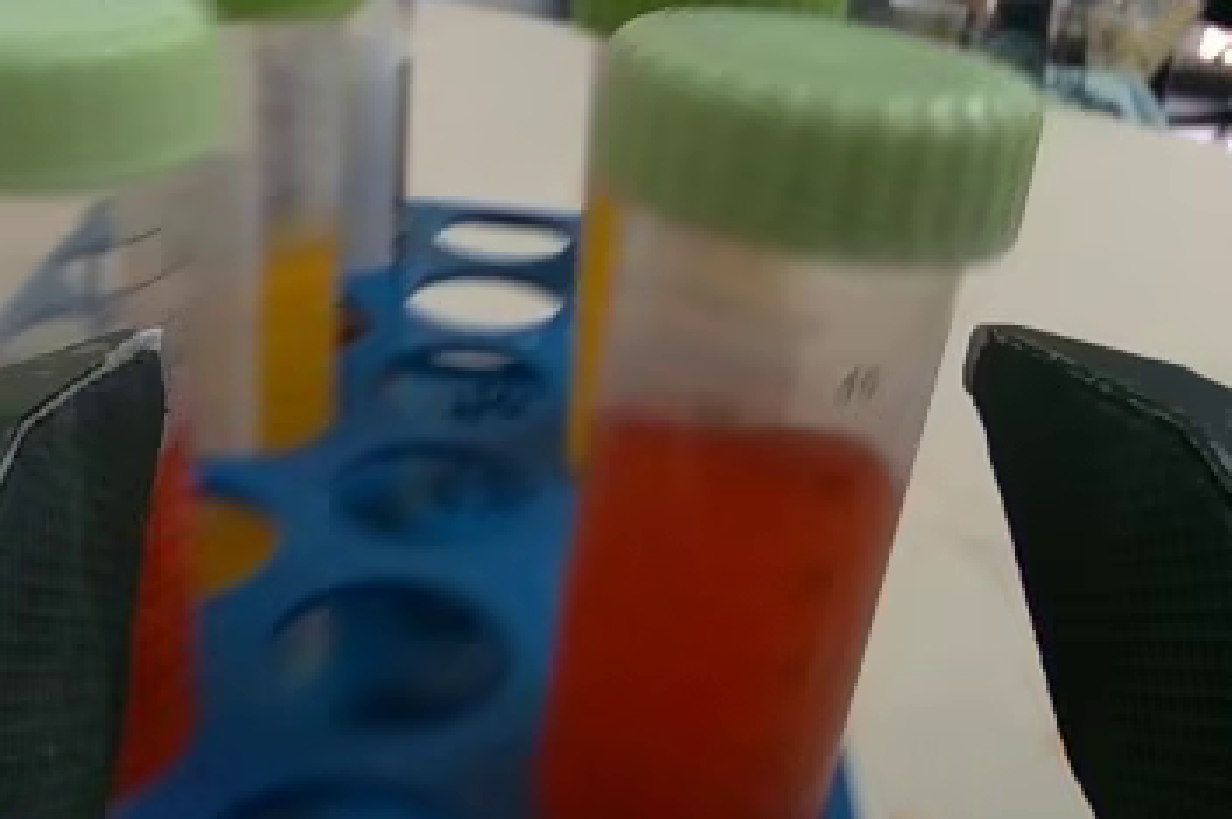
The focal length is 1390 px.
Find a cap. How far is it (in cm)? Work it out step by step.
Pixel: (817, 138)
Endpoints: (600, 93), (1025, 178)
Apparent size = √((1025 − 600)² + (178 − 93)²) = 433 px
Actual size ≈ 3.4 cm
Depth = focal length × actual size / apparent size = 1390 × 3.4 / 433 = 10.9 cm
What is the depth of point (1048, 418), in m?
0.10
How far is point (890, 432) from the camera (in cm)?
11.2
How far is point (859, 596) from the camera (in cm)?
12.1
